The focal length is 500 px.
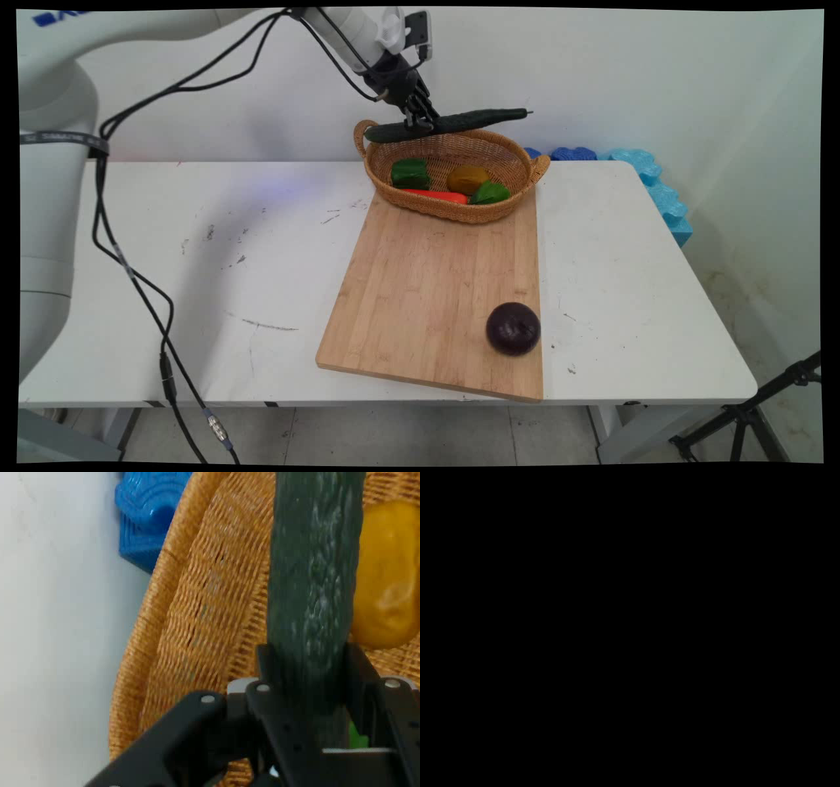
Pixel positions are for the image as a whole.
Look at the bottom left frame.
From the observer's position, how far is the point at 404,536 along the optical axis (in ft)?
0.98

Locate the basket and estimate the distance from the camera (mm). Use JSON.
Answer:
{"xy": [204, 625], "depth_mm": 370}

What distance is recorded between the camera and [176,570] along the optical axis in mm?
342

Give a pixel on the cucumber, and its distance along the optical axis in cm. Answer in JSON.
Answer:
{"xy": [318, 567], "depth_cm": 16.9}

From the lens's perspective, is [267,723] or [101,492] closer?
[267,723]

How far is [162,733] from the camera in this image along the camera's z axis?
12.8 centimetres

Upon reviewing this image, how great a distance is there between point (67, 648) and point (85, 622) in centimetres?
3.8

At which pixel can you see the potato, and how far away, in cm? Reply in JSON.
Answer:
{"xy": [388, 576], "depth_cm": 30.0}

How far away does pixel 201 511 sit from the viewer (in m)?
0.34

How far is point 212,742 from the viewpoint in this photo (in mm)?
143

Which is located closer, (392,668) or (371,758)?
(371,758)

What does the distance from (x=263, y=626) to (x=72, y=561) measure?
0.24 m

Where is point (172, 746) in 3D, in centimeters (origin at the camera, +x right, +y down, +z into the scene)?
(-0.9, 2.8, 12.3)

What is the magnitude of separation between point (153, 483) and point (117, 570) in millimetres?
108

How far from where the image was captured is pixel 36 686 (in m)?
0.47

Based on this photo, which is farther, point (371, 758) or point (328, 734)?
point (328, 734)

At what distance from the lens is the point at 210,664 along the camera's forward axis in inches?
14.87

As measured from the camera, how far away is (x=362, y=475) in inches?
6.57

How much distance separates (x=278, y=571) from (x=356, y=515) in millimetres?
33

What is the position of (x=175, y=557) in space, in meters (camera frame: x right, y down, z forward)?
(-0.024, -0.049, 0.338)
